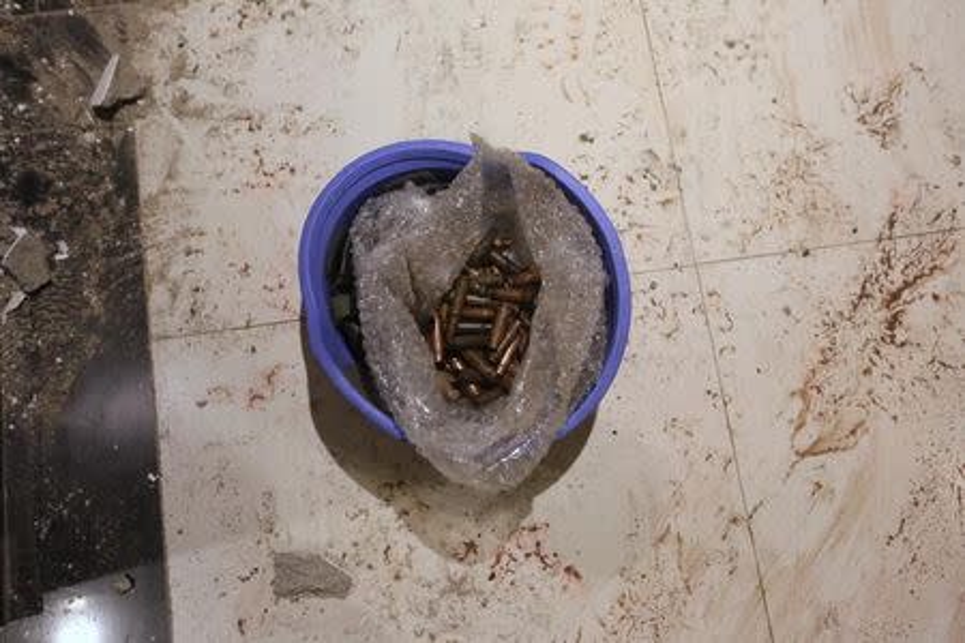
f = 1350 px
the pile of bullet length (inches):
5.7
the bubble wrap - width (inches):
8.0
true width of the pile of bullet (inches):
3.3
